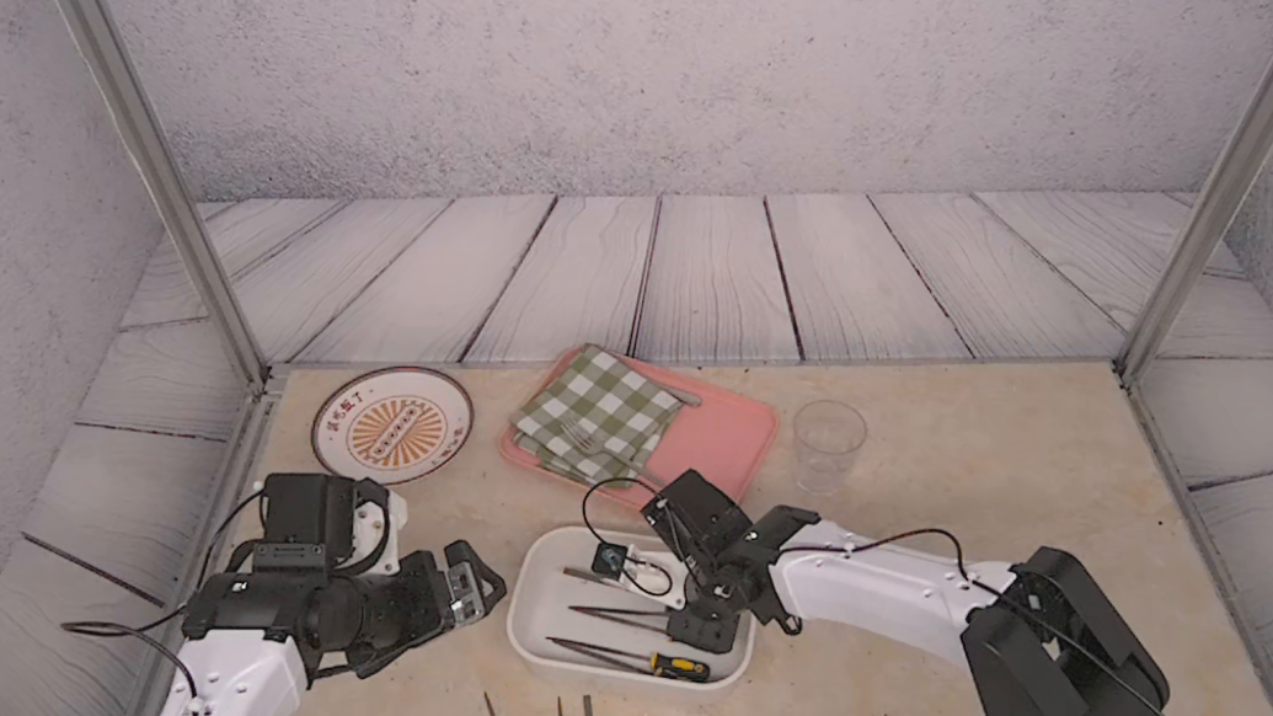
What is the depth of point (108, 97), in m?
0.944
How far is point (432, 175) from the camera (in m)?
1.058
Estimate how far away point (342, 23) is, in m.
0.929
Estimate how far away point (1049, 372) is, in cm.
123.8
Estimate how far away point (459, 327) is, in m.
1.225
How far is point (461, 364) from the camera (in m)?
1.267
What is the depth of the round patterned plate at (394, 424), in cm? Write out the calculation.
Physical size ~ 20.3 cm
Opposite edges: (312, 431), (475, 416)
Size in the image = sqrt((475 - 312)**2 + (431 - 416)**2) = 164 px
Focal length ~ 930 px
Depth = focal length * physical size / size in the image = 930 * 20.3 / 164 = 115.1 cm
